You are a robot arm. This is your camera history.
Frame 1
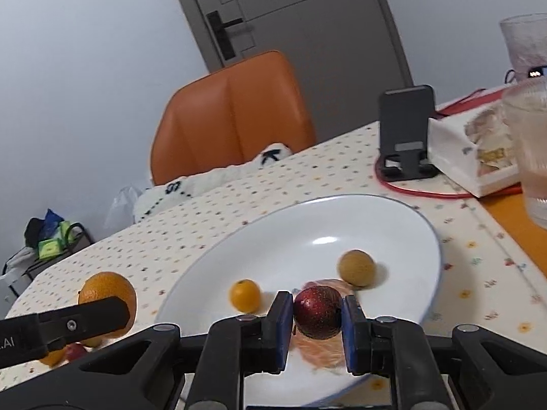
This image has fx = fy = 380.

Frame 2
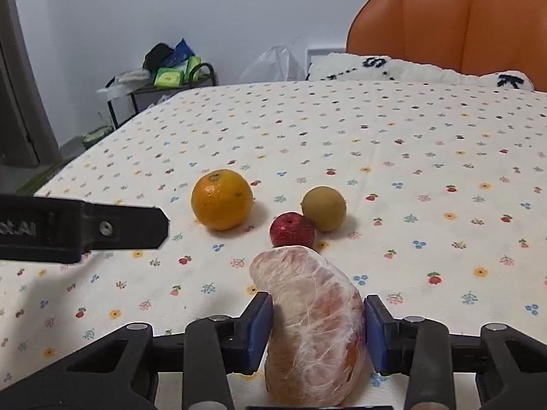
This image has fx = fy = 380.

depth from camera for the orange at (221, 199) 218 millimetres, roughly.
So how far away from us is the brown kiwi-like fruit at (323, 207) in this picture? About 210 millimetres from the camera.
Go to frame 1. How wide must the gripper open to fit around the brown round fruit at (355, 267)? Around 29 millimetres across.
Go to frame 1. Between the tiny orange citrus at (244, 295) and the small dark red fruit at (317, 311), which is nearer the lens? It looks like the small dark red fruit is nearer.
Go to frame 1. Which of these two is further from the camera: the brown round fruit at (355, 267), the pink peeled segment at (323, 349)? The brown round fruit, it's more distant.
